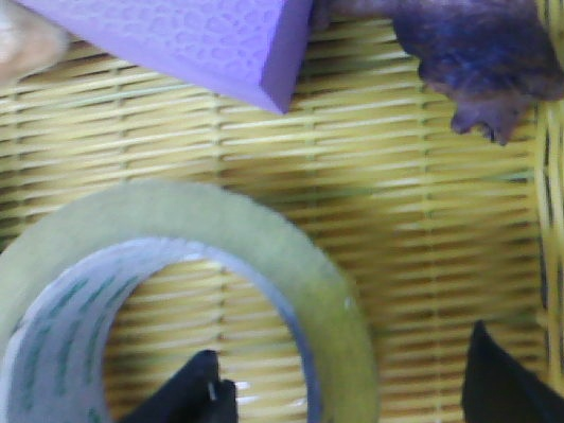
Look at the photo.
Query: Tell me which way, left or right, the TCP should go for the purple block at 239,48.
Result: Left.
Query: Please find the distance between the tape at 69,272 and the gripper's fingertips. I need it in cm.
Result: About 7.7 centimetres.
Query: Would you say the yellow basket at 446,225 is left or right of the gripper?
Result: Right.
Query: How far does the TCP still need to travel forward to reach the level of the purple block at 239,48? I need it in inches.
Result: About 1.3 inches.
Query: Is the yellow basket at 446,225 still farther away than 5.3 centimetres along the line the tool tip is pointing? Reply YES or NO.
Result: YES.
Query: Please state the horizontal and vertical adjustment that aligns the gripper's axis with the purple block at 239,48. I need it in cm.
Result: 2.6 centimetres to the left, 7.0 centimetres up.
